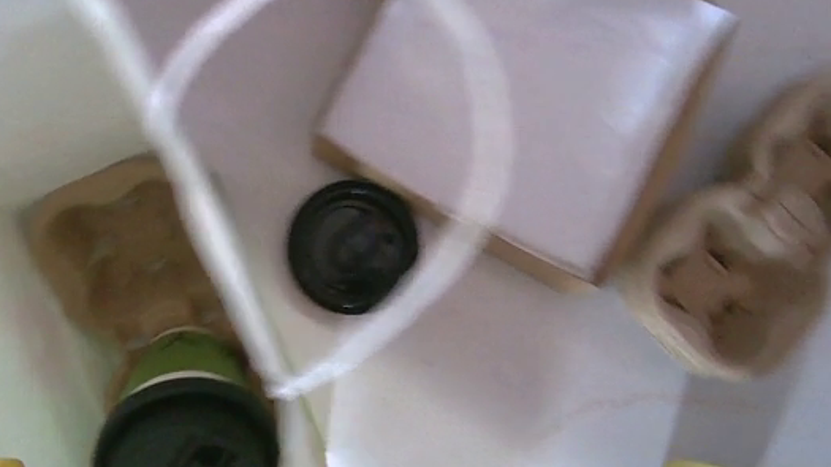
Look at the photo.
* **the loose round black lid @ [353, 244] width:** 8.4 cm.
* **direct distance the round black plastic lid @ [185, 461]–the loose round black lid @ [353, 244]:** 20.0 cm.
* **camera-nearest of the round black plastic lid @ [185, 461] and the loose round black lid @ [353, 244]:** The round black plastic lid.
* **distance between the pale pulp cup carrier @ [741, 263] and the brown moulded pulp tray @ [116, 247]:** 41.3 cm.
